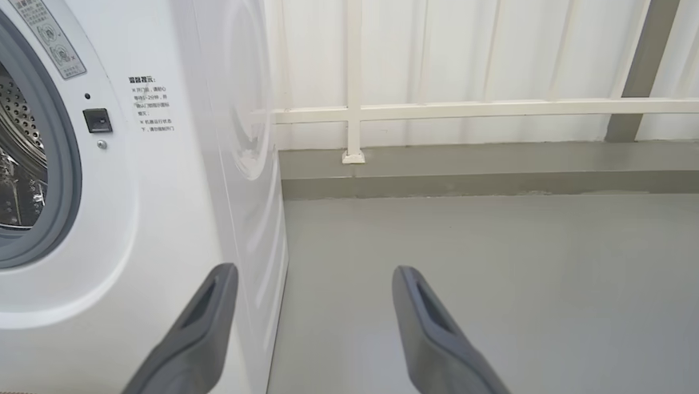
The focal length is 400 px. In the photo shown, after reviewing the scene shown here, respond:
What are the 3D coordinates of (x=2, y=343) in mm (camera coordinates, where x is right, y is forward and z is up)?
(-435, 429, -185)

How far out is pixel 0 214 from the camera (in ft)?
1.567

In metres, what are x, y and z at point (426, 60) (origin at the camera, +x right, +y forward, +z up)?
(0.205, 1.099, 0.367)

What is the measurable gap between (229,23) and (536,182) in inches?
39.23

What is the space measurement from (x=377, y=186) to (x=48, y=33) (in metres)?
0.909

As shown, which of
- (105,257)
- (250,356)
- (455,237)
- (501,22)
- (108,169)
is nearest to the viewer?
(108,169)

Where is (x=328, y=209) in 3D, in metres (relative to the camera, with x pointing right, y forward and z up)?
(-0.061, 1.104, -0.035)

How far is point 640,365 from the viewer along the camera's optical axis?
2.159ft

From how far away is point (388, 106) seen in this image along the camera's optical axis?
44.12 inches

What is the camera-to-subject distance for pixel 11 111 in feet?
1.984

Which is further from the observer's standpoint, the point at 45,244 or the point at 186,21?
the point at 45,244

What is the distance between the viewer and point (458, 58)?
1126 millimetres

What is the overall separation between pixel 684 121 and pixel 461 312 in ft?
3.591

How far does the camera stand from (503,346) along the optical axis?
68.9 centimetres

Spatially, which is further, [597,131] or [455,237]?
[597,131]

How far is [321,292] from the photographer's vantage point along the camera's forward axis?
2.611 ft

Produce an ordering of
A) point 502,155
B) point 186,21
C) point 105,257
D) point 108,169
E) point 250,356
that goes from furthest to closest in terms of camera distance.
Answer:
point 502,155, point 250,356, point 105,257, point 108,169, point 186,21

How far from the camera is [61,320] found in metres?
0.414

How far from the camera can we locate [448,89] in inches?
45.77

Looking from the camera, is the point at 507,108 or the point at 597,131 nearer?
the point at 507,108

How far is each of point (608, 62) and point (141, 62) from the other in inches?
49.43

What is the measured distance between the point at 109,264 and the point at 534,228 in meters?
0.949

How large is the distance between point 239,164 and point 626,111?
118.7 cm
